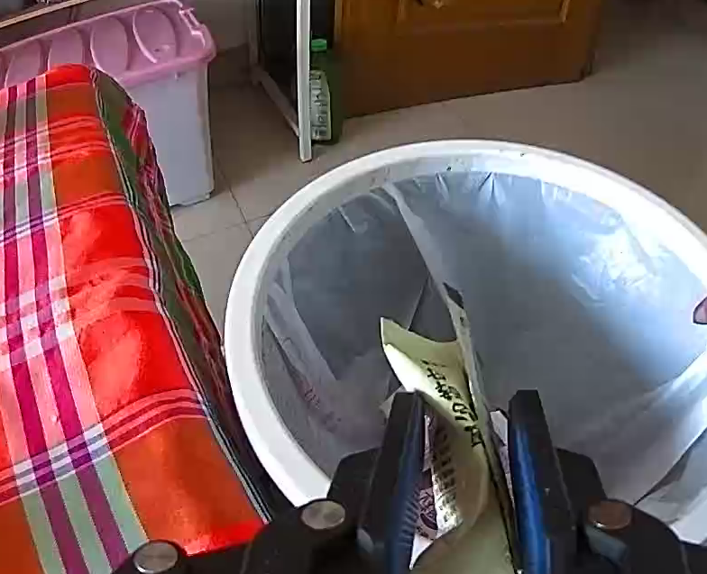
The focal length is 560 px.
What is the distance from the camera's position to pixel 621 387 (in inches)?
11.34

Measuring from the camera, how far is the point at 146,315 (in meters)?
0.22

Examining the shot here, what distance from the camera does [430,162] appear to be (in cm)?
30.1

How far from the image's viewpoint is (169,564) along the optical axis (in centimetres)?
7.5

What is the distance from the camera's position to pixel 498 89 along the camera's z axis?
1401mm

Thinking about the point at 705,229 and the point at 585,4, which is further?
the point at 585,4

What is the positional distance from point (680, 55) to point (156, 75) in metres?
1.96

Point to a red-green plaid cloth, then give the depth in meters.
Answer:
(21,295), 0.228 meters

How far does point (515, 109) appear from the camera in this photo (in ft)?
4.44

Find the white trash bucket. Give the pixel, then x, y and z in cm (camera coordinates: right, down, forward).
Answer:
[255, 268], at (-4.2, -0.8, 23.7)

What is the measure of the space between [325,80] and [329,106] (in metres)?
0.06

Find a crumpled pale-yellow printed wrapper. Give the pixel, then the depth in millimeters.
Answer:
(463, 457), 115 millimeters

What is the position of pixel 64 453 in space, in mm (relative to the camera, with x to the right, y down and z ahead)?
(-109, 61, 179)

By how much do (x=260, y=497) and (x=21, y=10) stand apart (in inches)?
46.06

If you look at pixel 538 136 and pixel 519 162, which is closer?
pixel 519 162

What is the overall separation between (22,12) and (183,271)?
3.209 feet

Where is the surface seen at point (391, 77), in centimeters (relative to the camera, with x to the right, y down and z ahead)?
(7.8, -49.5, 124.6)

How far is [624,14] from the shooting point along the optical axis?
2.07m

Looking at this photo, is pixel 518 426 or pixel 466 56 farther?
pixel 466 56

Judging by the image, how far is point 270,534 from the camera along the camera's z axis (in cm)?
7.9
